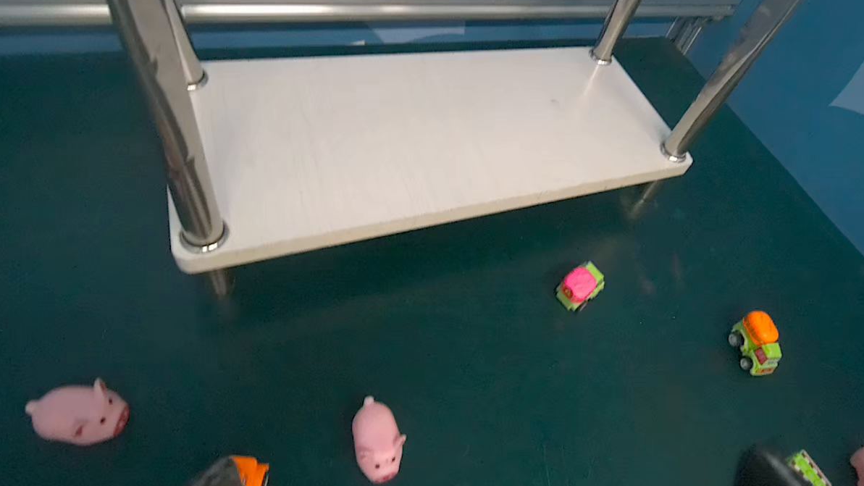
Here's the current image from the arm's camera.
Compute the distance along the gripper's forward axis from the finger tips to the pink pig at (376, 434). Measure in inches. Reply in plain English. In the gripper's forward direction, the gap from the tips to the pink pig at (376, 434) measures 6.6 in.
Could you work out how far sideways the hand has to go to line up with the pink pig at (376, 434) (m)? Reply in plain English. The lateral move that lines the hand up with the pink pig at (376, 434) is 0.070 m to the left.
